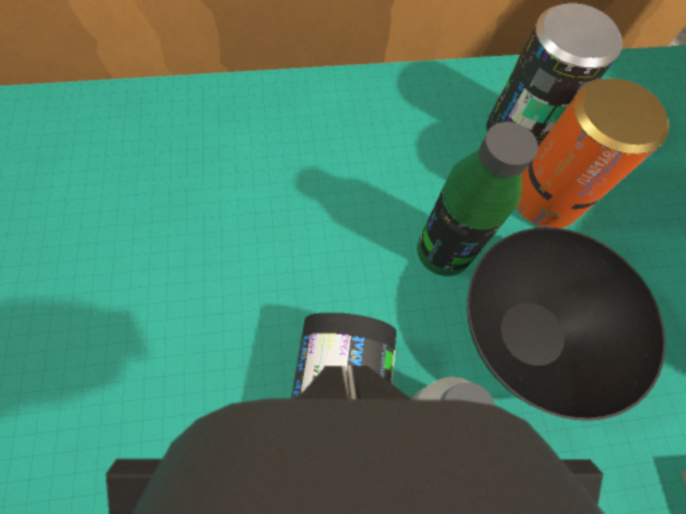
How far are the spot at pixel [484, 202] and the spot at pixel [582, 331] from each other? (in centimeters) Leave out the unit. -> 16.2
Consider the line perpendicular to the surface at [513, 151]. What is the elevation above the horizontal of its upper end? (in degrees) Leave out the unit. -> 90
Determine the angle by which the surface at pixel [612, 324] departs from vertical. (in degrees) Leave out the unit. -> 41
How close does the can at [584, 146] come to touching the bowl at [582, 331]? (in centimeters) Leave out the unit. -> 2.9
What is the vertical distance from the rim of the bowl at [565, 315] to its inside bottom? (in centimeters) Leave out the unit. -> 5.4
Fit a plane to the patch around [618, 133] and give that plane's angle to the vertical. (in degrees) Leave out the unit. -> 89
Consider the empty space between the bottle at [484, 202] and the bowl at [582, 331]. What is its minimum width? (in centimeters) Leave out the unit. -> 0.4
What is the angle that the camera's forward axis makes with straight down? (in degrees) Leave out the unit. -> 23
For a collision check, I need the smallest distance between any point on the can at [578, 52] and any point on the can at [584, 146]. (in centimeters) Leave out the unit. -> 1.2
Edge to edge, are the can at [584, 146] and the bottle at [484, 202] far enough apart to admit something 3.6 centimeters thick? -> Yes.
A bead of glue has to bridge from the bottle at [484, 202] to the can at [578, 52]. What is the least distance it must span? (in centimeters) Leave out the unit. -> 9.8
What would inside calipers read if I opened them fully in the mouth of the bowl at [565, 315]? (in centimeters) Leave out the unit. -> 13.8
